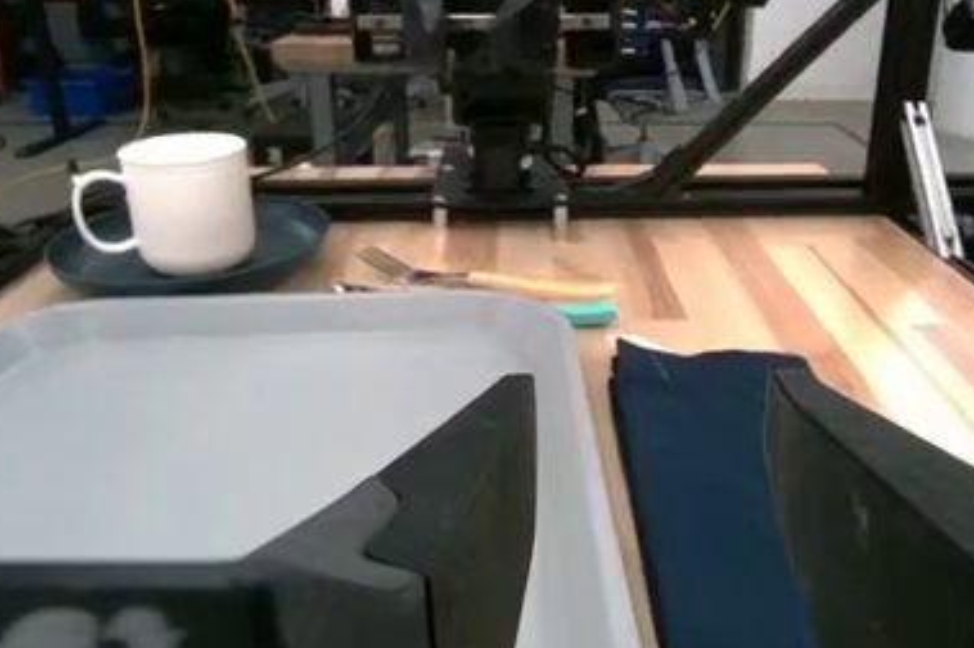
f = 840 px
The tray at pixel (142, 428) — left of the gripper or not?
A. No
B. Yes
B
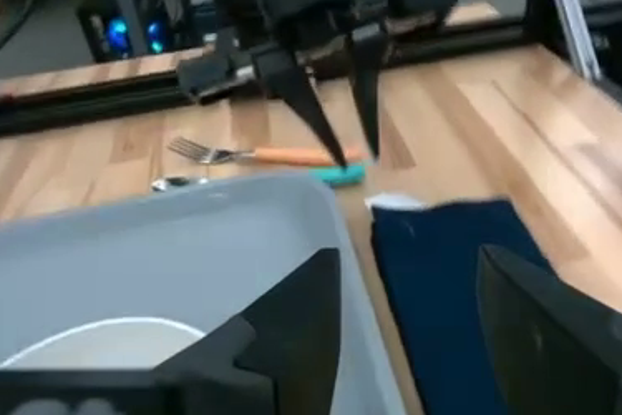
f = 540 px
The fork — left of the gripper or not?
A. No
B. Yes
B
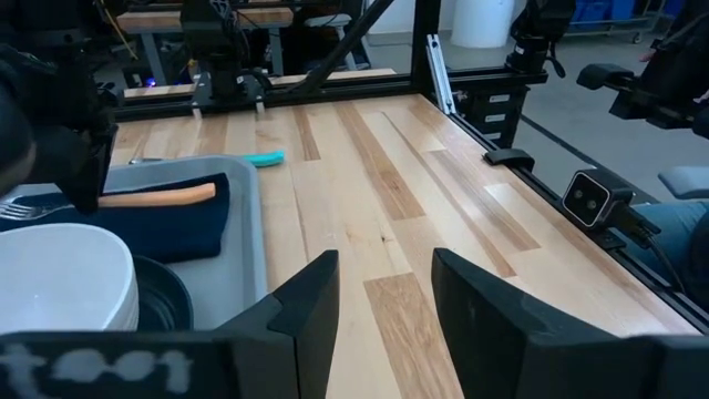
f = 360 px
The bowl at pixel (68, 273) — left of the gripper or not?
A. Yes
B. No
A
